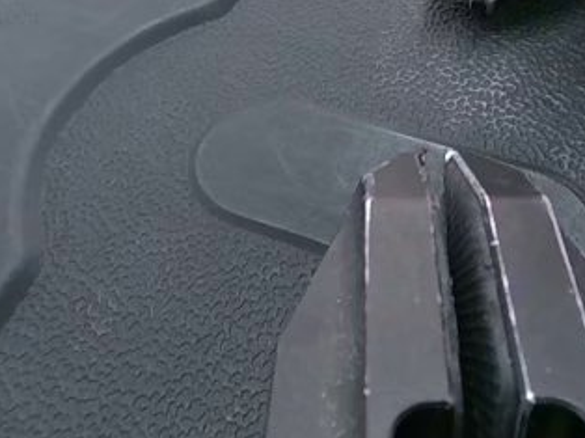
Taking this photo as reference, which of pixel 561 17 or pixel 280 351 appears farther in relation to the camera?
pixel 561 17

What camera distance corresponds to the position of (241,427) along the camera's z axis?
88 mm

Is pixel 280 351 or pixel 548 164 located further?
pixel 548 164

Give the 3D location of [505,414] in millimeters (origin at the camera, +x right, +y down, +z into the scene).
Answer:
(18, 16, 59)

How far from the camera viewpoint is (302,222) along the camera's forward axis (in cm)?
10.7

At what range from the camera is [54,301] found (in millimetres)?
105

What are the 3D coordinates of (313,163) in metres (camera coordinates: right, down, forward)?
(0.003, -0.009, 0.115)

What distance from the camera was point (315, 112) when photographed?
0.404 feet

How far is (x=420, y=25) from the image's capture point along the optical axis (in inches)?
5.26

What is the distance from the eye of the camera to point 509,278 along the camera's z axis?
6.6cm

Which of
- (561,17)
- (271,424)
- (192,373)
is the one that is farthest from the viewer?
(561,17)

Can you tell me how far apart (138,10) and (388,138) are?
0.060 metres

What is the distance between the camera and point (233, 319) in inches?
3.88

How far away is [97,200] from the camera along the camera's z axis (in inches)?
4.58

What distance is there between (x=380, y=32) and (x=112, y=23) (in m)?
0.052

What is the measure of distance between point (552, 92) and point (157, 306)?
7.2cm

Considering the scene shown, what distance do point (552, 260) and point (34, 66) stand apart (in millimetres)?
105

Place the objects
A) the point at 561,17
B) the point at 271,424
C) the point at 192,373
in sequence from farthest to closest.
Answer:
1. the point at 561,17
2. the point at 192,373
3. the point at 271,424

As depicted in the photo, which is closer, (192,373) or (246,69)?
(192,373)

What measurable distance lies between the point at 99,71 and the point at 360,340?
0.300 feet

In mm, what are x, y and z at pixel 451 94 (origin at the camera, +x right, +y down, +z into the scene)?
(27, -21, 123)

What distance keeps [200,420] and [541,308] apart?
45mm

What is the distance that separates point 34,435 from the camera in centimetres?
9.4
